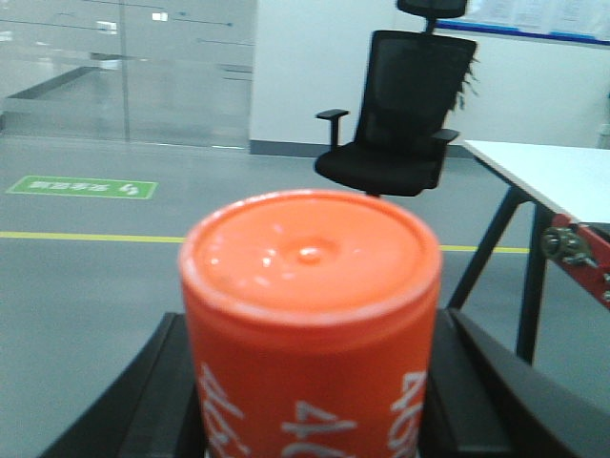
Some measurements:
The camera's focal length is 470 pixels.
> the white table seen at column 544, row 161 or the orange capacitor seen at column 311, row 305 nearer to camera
the orange capacitor
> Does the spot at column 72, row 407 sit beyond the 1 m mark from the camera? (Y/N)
Y
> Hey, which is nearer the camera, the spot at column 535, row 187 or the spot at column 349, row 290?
the spot at column 349, row 290
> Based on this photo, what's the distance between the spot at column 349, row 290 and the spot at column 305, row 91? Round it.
approx. 3.5 m
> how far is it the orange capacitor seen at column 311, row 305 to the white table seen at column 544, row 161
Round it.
approx. 1.5 m
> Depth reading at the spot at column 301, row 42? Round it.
approx. 3.3 m
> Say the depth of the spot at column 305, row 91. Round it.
approx. 3.4 m
